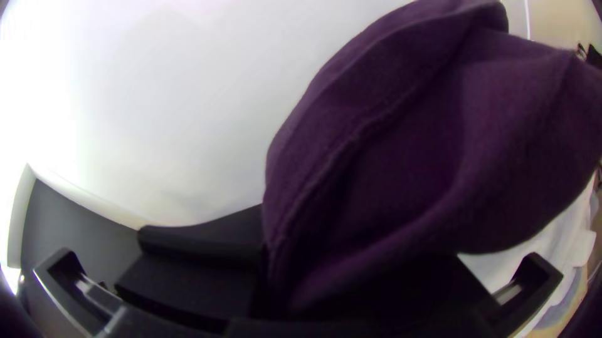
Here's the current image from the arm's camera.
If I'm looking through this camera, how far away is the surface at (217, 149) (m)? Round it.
0.54
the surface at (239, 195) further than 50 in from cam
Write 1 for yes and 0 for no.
0
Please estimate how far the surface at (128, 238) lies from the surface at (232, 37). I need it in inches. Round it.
71
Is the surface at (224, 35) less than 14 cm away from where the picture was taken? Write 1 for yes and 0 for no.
0
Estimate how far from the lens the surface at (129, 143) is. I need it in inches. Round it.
19
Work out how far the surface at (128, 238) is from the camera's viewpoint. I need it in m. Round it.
1.18
